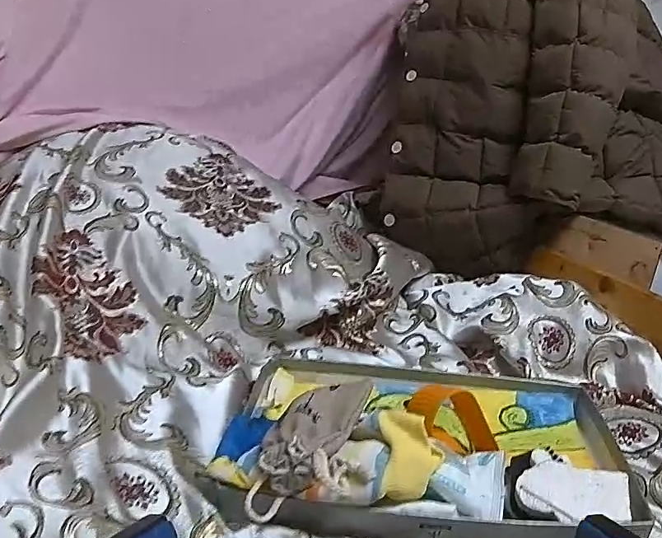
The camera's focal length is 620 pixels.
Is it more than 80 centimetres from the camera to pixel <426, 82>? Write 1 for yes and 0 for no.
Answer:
1
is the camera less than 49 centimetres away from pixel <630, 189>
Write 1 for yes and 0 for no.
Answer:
0
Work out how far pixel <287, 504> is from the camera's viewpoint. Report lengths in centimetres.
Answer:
43.6
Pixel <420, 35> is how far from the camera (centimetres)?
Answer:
111.4
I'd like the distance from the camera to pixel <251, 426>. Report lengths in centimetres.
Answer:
54.9
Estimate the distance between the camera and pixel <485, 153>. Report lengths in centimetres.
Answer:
103.1
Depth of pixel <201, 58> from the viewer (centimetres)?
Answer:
115.6
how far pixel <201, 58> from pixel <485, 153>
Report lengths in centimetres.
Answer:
57.5
